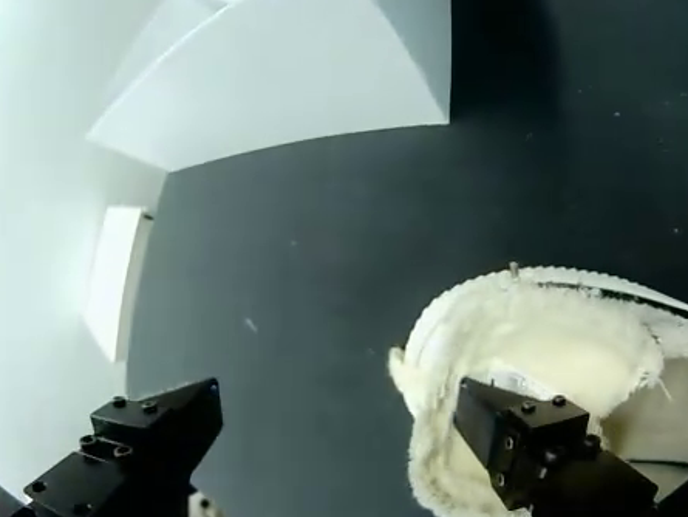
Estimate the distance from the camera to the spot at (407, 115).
about 20.2 cm
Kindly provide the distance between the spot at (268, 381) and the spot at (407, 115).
about 21.9 cm
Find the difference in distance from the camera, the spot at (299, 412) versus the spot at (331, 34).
about 7.8 cm
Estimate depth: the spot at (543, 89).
about 16.7 cm
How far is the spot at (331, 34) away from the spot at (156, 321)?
about 36.2 cm
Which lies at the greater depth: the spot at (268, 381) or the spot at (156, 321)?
the spot at (156, 321)
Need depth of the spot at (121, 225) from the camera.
about 86.5 cm
